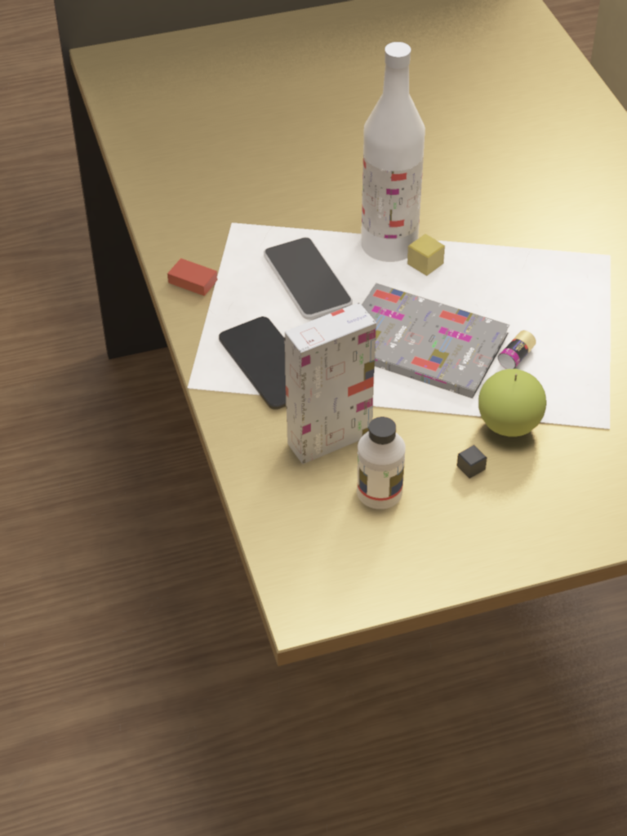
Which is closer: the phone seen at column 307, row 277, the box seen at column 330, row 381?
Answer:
the box
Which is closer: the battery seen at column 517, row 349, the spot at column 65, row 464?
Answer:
the battery seen at column 517, row 349
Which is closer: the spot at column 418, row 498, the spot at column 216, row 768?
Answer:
the spot at column 418, row 498
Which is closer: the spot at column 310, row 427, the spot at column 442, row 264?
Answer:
the spot at column 310, row 427
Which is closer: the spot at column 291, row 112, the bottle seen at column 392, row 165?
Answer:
the bottle seen at column 392, row 165
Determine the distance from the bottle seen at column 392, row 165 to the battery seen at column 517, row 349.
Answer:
0.28 metres
